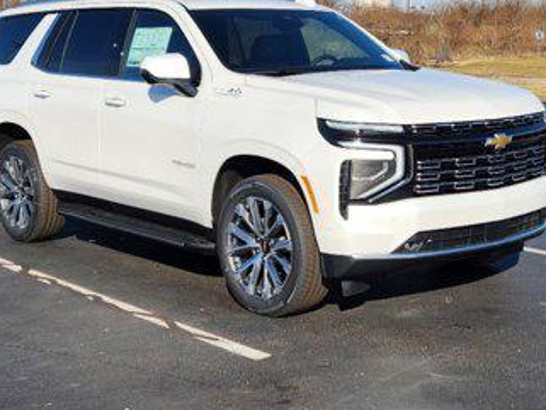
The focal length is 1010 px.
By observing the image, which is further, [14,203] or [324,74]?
[14,203]

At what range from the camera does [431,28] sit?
199 ft

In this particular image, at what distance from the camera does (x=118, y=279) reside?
7.35 metres

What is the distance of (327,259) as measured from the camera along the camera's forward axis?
575 centimetres

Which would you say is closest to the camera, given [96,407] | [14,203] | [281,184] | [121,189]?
[96,407]

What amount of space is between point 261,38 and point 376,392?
2878mm

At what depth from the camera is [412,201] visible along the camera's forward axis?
18.6ft

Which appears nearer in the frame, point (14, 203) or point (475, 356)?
point (475, 356)

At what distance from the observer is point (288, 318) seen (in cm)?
629

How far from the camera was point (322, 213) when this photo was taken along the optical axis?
18.7ft

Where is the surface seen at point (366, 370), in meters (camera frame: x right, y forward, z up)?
(0.49, 5.37, -0.86)

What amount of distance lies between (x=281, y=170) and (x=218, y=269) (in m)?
1.73

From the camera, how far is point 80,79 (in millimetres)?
7630

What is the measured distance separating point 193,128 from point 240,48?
0.69 meters

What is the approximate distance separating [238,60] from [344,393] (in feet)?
8.49

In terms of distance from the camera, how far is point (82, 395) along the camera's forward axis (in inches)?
200

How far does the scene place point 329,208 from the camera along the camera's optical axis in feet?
18.6

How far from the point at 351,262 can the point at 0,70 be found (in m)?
4.29

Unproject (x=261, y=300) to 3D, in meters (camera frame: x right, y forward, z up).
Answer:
(-0.07, 6.25, -0.58)

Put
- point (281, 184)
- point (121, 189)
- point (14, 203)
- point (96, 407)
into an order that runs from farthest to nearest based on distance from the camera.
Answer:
1. point (14, 203)
2. point (121, 189)
3. point (281, 184)
4. point (96, 407)

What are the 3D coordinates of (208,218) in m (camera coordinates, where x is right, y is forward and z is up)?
(-0.42, 6.56, -0.09)

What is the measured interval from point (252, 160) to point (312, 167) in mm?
663

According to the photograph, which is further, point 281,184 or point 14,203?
point 14,203
